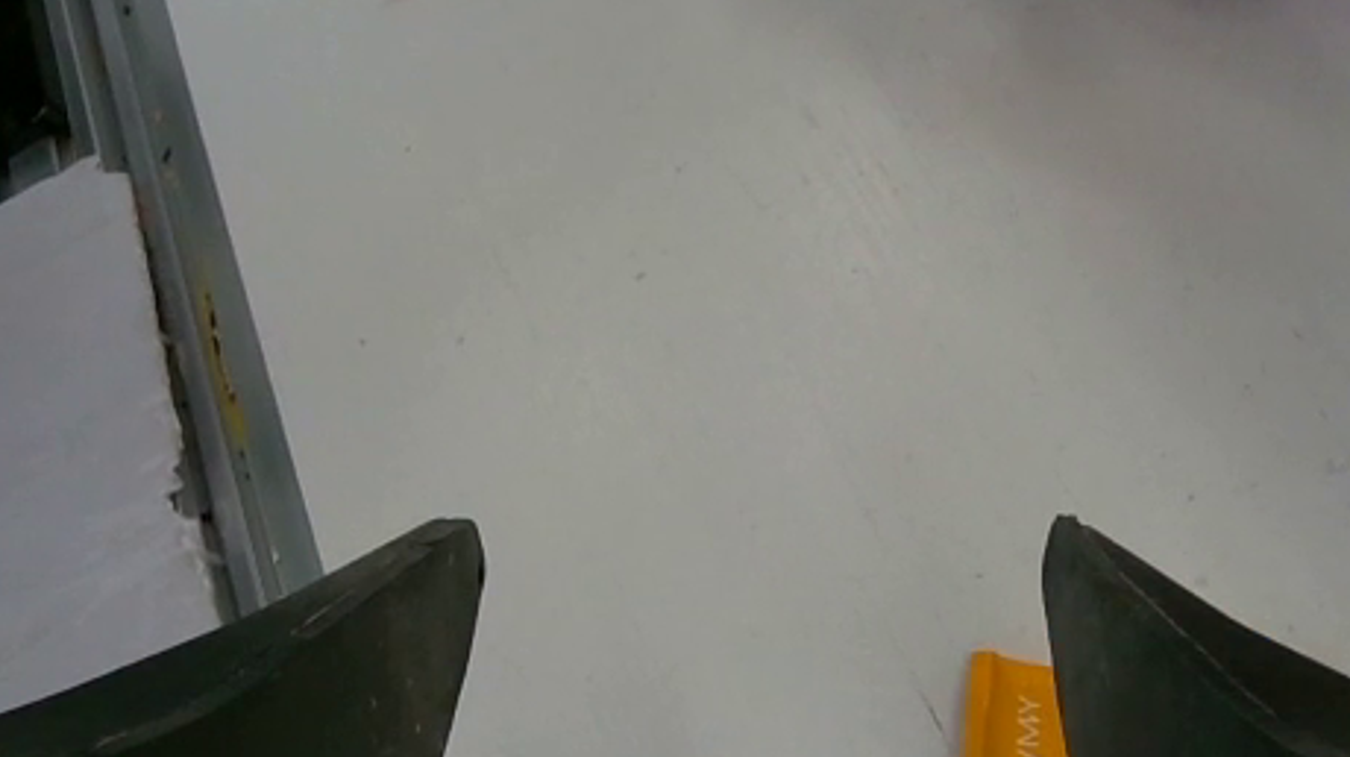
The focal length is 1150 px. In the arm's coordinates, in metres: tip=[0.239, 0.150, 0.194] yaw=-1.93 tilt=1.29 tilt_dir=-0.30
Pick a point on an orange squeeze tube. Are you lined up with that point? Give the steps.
Orange squeeze tube: at (1013, 740)
Spot straight below the gripper: (913, 736)
Gap right in the image ≈ 0.027 m
Gap up in the image ≈ -0.004 m
Image right, in the arm's axes = (cos(yaw), sin(yaw)) = (cos(-1.93), sin(-1.93)) = (-0.352, -0.936)
Image up, in the arm's axes = (-sin(yaw), cos(yaw)) = (0.936, -0.352)
Move = gap right × image right + gap up × image up = 0.027 × (-0.352, -0.936) + (-0.004) × (0.936, -0.352) = (-0.013, -0.024) m
New position = tip + move = (0.239, 0.150) + (-0.013, -0.024) = (0.226, 0.126) m
Length of the move = √((-0.013)² + (-0.024)²) = 0.027 m
Lined up (within 0.02 m)? 0.027 ≥ 0.02, so no
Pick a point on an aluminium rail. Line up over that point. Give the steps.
Aluminium rail: at (159, 233)
Spot straight below the gripper: (913, 736)
Gap right in the image ≈ -0.288 m
Gap up in the image ≈ 0.195 m
Image right, in the arm's axes = (cos(yaw), sin(yaw)) = (cos(-1.93), sin(-1.93)) = (-0.352, -0.936)
Image up, in the arm's axes = (-sin(yaw), cos(yaw)) = (0.936, -0.352)
Move = gap right × image right + gap up × image up = -0.288 × (-0.352, -0.936) + 0.195 × (0.936, -0.352) = (0.284, 0.201) m
New position = tip + move = (0.239, 0.150) + (0.284, 0.201) = (0.523, 0.351) m
Length of the move = √(0.284² + 0.201²) = 0.348 m
Lined up already (within 0.02 m)? 0.348 ≥ 0.02, so no
